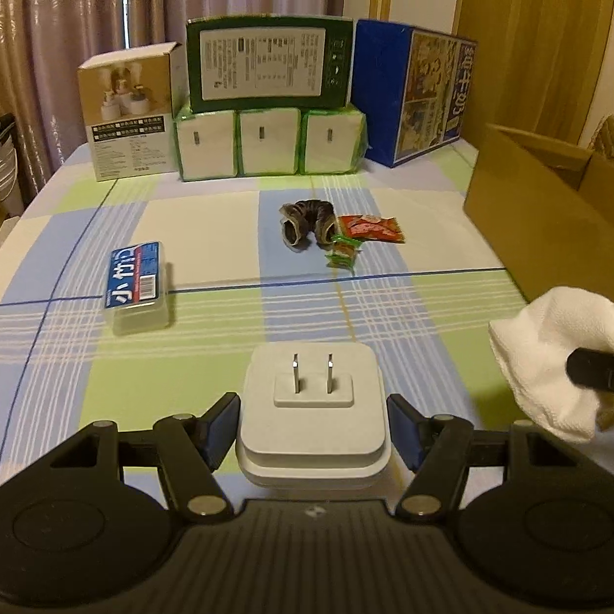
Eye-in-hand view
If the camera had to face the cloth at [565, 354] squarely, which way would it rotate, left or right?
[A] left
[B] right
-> [B]
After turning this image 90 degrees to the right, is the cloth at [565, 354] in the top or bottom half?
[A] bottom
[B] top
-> [A]
